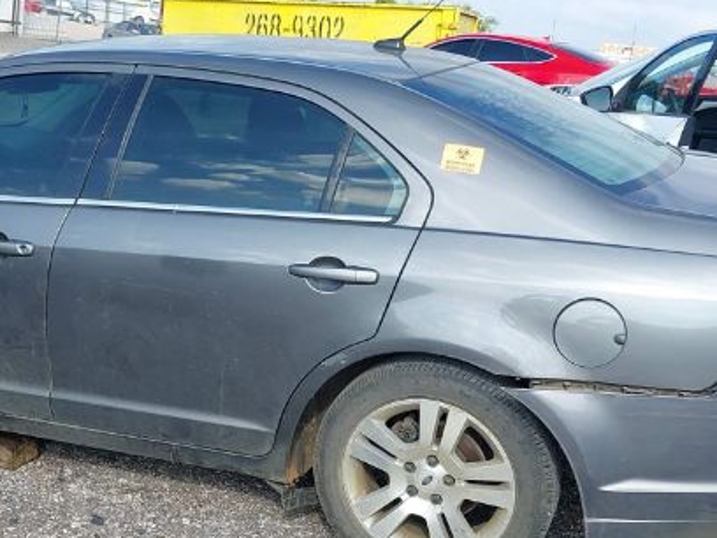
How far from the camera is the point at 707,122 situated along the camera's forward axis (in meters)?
8.71

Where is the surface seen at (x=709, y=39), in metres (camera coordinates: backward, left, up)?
(-8.18, -2.31, 1.53)

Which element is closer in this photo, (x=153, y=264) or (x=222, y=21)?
(x=153, y=264)

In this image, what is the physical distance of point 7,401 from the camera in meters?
3.88

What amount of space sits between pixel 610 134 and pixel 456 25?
1813 centimetres

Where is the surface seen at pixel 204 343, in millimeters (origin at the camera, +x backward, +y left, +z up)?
(-3595, 478, -232)

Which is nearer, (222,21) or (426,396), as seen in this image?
(426,396)

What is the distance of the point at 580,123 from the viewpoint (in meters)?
4.22

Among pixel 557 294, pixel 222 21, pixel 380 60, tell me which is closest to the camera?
pixel 557 294

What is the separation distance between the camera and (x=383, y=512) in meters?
3.58

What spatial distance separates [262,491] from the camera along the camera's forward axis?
4161 mm

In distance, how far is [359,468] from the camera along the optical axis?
11.8 feet

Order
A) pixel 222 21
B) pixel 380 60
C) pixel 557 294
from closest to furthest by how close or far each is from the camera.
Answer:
pixel 557 294
pixel 380 60
pixel 222 21

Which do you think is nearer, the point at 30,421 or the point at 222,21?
the point at 30,421

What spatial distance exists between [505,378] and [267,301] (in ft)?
2.39

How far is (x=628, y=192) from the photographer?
11.8ft

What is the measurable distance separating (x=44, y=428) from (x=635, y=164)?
2159 millimetres

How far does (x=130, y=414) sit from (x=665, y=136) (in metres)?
5.34

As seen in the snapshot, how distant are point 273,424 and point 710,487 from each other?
1.26m

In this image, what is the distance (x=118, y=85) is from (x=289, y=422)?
129 cm

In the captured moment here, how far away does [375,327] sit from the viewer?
3428 mm

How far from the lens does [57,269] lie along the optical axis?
370 cm

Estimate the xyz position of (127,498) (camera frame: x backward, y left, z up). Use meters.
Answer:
(-4.00, 0.81, -0.80)
